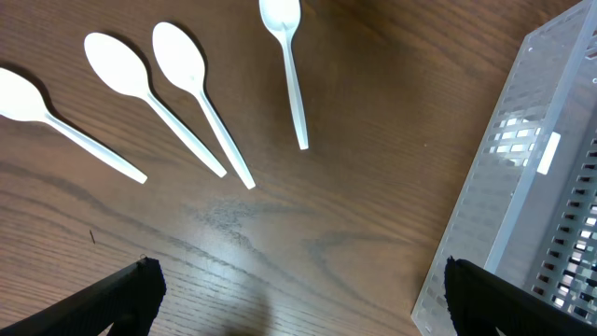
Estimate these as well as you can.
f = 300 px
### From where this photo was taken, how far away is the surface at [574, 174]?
Roughly 31.4 centimetres

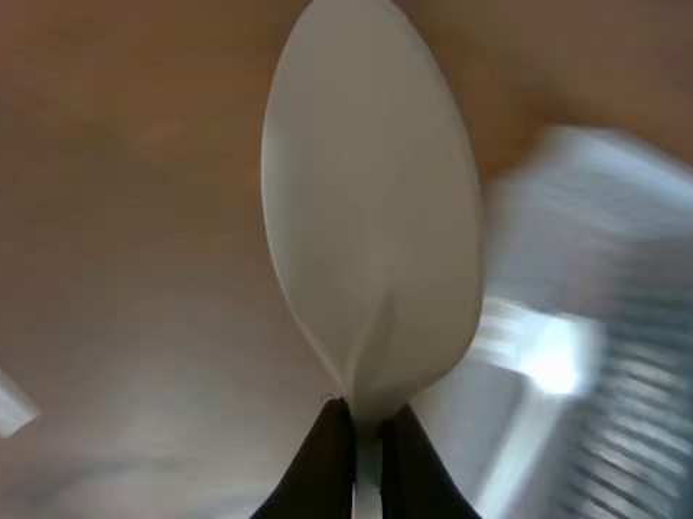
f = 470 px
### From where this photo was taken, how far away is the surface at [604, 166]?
Roughly 35.6 centimetres

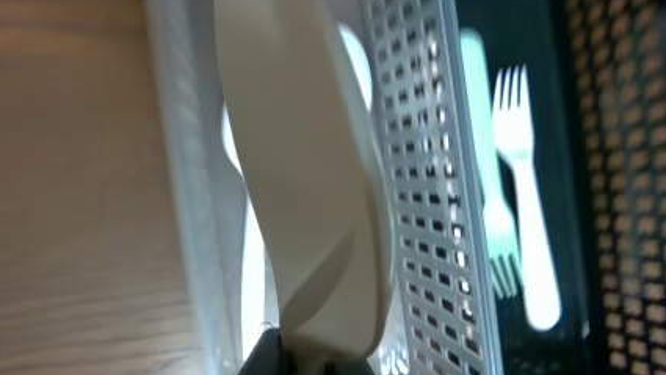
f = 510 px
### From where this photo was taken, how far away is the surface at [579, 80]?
Roughly 31.5 centimetres

